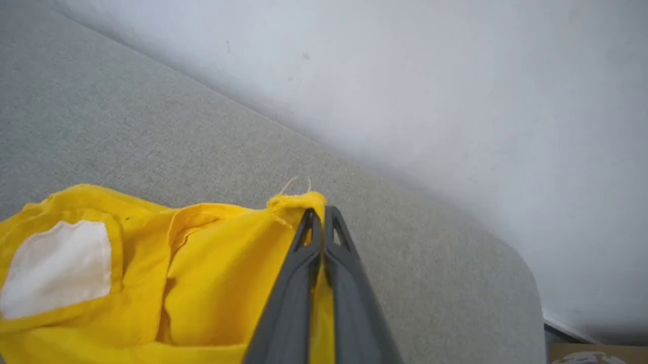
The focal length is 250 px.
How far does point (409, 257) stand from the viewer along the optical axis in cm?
28.4

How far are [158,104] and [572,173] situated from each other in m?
0.496

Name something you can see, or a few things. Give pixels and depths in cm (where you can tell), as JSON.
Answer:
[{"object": "grey tabletop", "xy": [431, 263], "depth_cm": 28.9}, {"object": "pale wall", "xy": [456, 101], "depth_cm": 28.0}, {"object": "garment", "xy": [217, 273]}]

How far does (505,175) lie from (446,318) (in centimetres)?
19.8

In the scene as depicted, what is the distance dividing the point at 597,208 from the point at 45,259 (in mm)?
548

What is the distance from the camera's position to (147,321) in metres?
0.164

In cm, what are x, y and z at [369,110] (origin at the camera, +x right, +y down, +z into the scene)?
(6.5, -9.5, 33.9)

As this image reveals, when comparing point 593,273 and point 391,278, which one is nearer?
point 391,278

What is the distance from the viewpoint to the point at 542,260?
0.411 m

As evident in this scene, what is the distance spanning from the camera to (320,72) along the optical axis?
327mm

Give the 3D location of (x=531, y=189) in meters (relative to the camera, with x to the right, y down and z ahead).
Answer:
(0.276, 0.012, 0.320)

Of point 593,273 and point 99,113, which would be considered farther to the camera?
point 593,273

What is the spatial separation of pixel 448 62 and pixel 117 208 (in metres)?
0.331

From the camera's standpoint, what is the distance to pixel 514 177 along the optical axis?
0.318 metres

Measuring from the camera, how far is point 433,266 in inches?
11.35

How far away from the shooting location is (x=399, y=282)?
263mm

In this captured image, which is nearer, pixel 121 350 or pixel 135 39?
pixel 121 350

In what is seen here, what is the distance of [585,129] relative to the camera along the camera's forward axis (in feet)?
0.792
